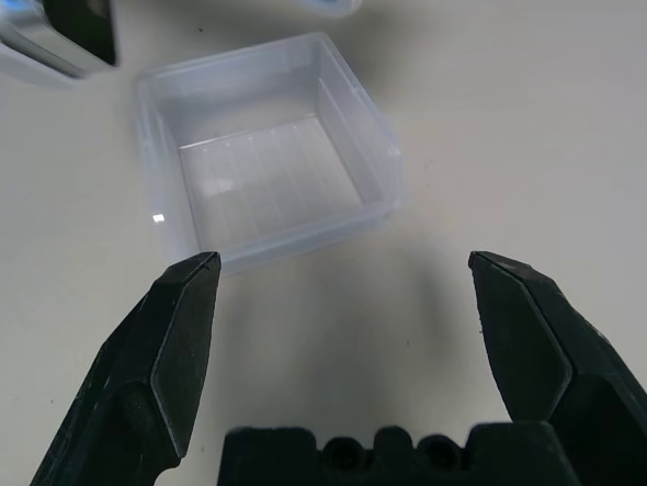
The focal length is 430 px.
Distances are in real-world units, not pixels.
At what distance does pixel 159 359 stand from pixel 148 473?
21 mm

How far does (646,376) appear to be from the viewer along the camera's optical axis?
6.76 inches

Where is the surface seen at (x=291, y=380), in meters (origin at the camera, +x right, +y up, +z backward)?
(-0.013, -0.057, -0.178)

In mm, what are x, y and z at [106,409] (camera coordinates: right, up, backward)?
(-34, -26, -67)

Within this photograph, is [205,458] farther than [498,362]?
Yes

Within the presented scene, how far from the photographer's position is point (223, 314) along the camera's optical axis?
0.635 feet

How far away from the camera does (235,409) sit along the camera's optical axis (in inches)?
6.71

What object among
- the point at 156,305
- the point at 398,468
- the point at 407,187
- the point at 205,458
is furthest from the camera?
the point at 407,187

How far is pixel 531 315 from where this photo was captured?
3.68 inches

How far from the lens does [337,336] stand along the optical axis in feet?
0.62

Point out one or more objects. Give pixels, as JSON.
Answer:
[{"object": "box", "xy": [268, 156]}]

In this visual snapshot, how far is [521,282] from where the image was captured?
0.331 feet

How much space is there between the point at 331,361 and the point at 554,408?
0.360 ft

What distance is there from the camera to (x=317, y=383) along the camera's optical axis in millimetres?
177

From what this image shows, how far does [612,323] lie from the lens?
7.28 inches

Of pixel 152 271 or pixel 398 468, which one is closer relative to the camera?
pixel 398 468

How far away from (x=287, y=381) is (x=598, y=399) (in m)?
0.12
